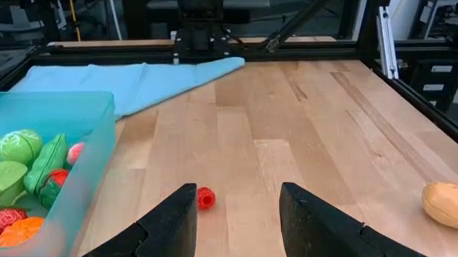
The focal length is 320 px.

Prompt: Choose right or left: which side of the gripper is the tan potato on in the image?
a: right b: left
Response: a

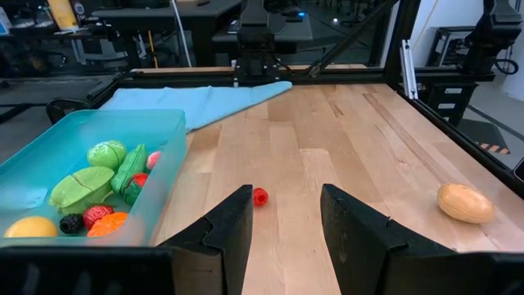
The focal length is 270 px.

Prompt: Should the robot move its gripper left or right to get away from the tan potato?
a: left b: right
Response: a

